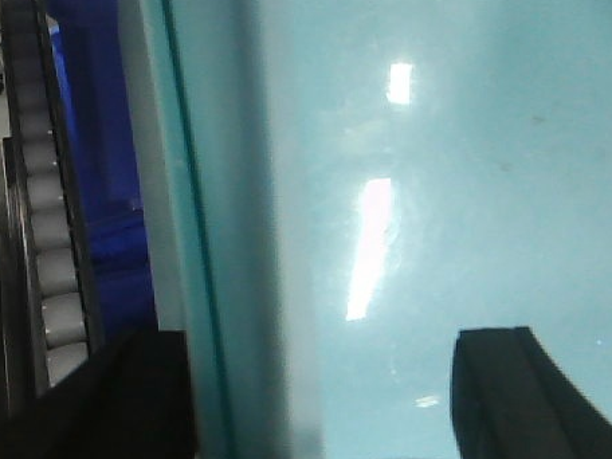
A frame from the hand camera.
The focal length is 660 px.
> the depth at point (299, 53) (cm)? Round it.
~20 centimeters
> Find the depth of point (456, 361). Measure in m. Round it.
~0.10 meters
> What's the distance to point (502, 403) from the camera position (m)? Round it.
~0.09 meters
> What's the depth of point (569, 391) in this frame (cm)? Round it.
~9 centimeters
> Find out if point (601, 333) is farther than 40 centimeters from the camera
no
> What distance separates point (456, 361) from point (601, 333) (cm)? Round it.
~16 centimeters
